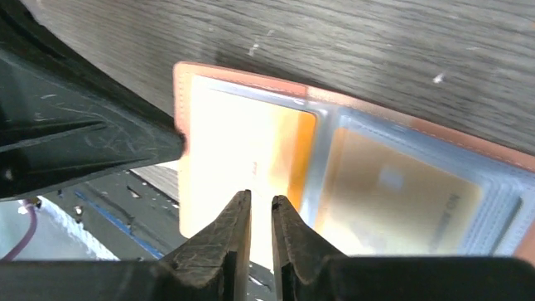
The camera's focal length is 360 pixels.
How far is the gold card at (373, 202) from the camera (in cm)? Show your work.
Real size ≈ 5.3 cm
Edge pixels: (324, 181), (461, 240)
Size in pixels = √((461 − 324)² + (240 − 181)²) = 149 px
Distance = focal length × real size ÷ size in pixels = 360 × 5.3 ÷ 149 = 12.8 cm
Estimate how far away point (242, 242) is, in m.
0.110
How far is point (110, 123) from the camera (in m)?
0.154
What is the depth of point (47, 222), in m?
0.400
